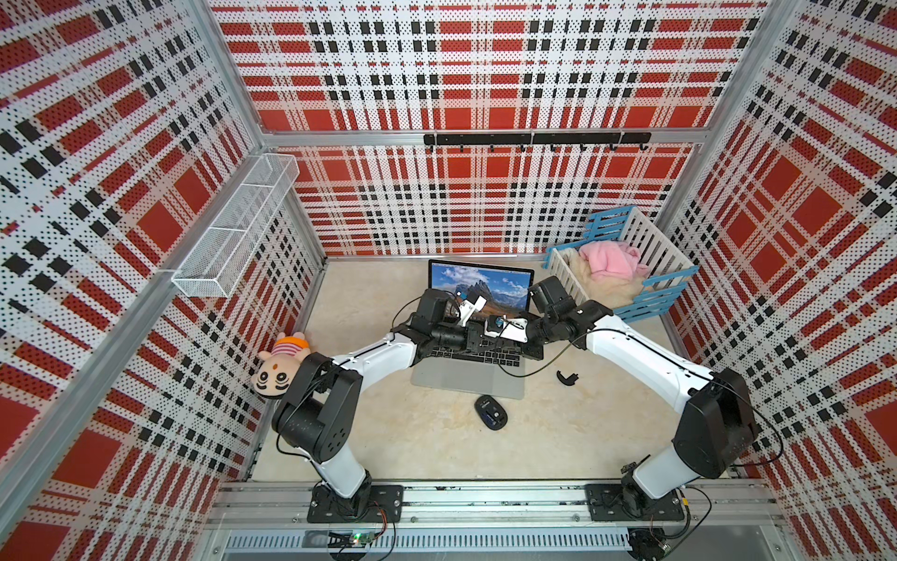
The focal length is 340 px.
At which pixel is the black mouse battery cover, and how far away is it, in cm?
(570, 380), 93.7 cm
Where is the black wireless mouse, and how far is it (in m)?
(492, 412), 0.852 m
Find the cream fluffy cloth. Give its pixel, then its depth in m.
(615, 293), 1.026 m
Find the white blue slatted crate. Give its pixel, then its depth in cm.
(620, 260), 102.5 cm
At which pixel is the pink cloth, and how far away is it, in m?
(619, 259), 1.026 m
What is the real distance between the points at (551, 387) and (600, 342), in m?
0.401
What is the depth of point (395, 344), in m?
0.625
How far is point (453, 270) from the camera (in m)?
0.968
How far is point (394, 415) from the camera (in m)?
0.877
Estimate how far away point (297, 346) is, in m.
0.948
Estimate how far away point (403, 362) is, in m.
0.632
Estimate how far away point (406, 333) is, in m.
0.682
